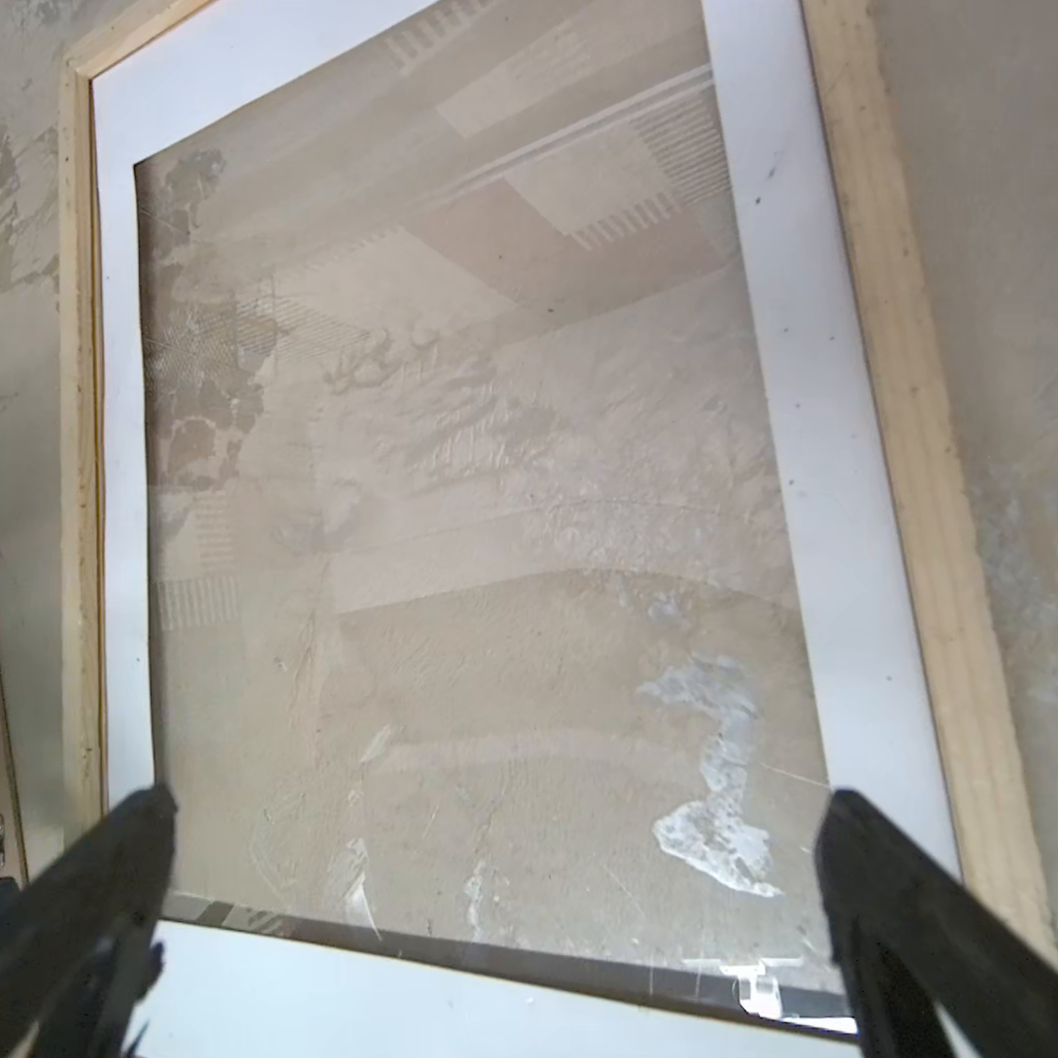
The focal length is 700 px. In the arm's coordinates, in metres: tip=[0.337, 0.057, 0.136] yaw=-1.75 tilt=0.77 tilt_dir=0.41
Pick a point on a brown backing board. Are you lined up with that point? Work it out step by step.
Brown backing board: at (900, 341)
Where the gripper would land if lowered vertically: (686, 691)
Error right in the picture ≈ 0.060 m
Error up in the picture ≈ 0.086 m
Picture right, in the arm's axes = (cos(yaw), sin(yaw)) = (cos(-1.75), sin(-1.75)) = (-0.178, -0.984)
Picture up, in the arm's axes = (-sin(yaw), cos(yaw)) = (0.984, -0.178)
Move = error right × picture right + error up × picture up = 0.060 × (-0.178, -0.984) + 0.086 × (0.984, -0.178) = (0.074, -0.074) m
New position = tip + move = (0.337, 0.057) + (0.074, -0.074) = (0.411, -0.017) m
Distance to move = √(0.074² + (-0.074)²) = 0.105 m
Lined up (within 0.02 m)? 0.105 ≥ 0.02, so no
